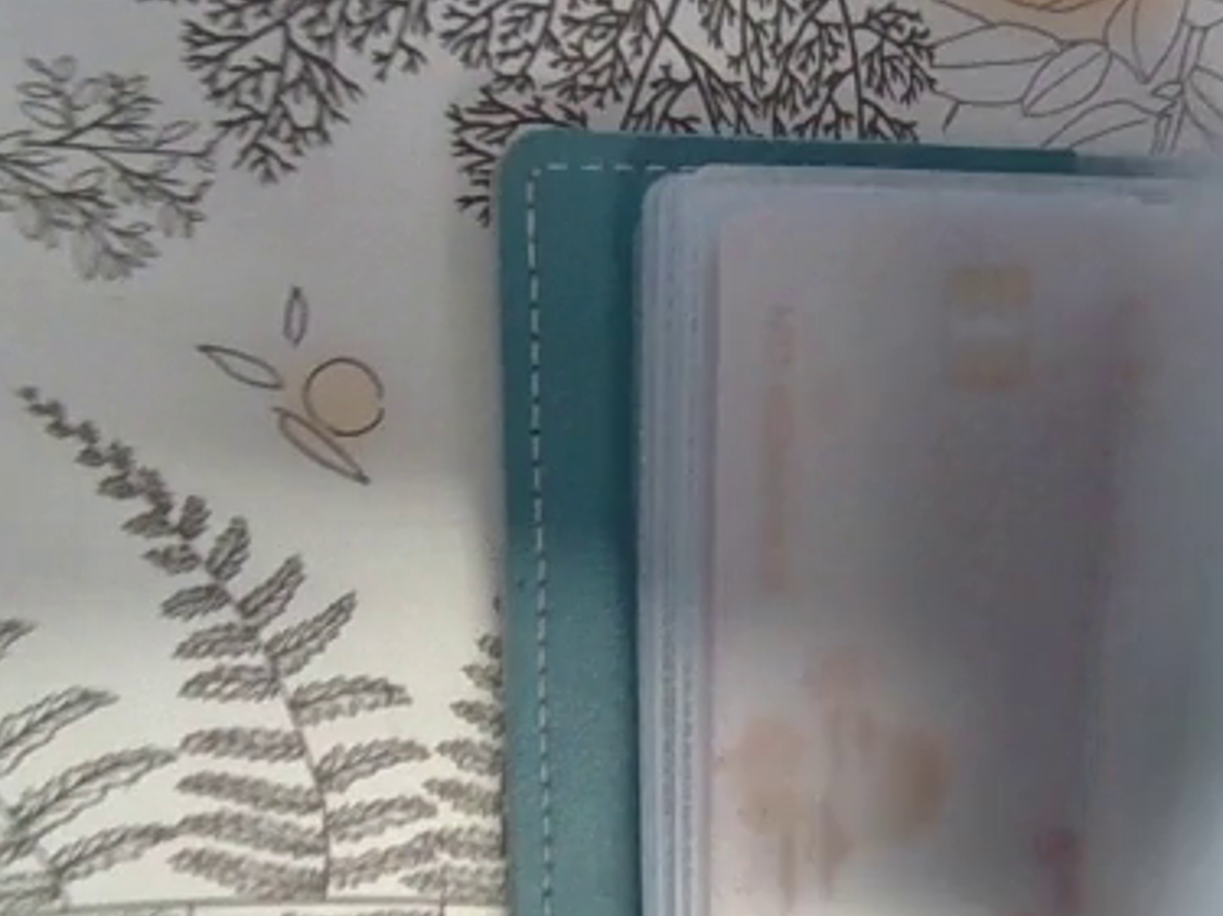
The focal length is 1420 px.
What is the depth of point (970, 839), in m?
0.15
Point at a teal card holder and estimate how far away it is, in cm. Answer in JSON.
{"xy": [575, 184], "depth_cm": 13.0}
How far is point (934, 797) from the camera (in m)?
0.15
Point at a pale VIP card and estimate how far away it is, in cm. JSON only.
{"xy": [931, 363], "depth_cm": 13.8}
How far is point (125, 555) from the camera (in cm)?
13.2
